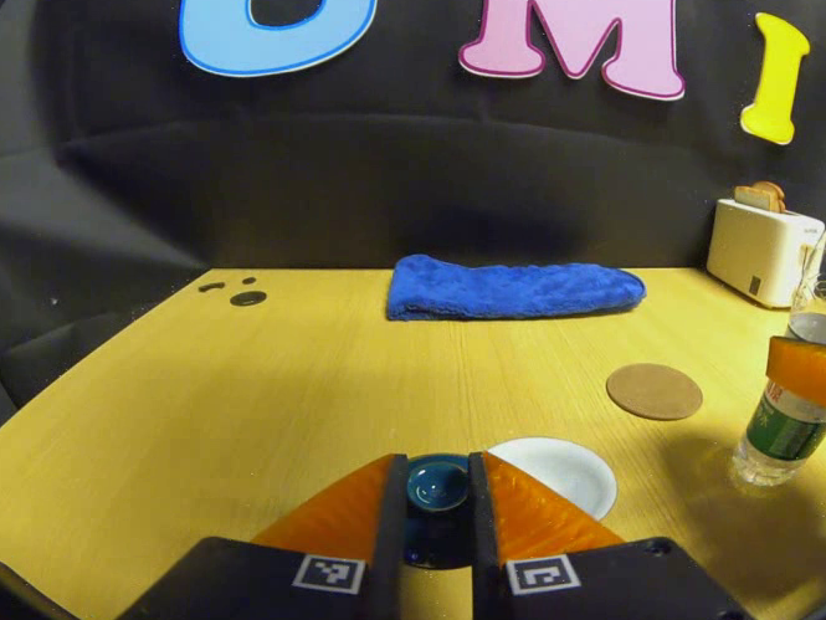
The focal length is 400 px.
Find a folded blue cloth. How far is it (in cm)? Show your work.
Location: (512, 288)
Edges: (389, 287), (645, 287)
Span in pixels = 645 − 389 = 256 px
True span ≈ 36.0 cm
Distance from the camera = focal length × true span ÷ span in pixels = 400 × 36.0 ÷ 256 = 56.2 cm
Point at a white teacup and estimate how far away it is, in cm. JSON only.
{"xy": [559, 471], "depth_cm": 19.6}
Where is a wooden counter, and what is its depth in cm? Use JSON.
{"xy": [280, 393], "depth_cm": 34.4}
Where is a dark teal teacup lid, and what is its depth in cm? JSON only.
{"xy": [437, 486], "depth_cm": 12.1}
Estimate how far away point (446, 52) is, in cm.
48.1
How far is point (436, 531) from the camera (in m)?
0.104
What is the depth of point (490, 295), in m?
0.561
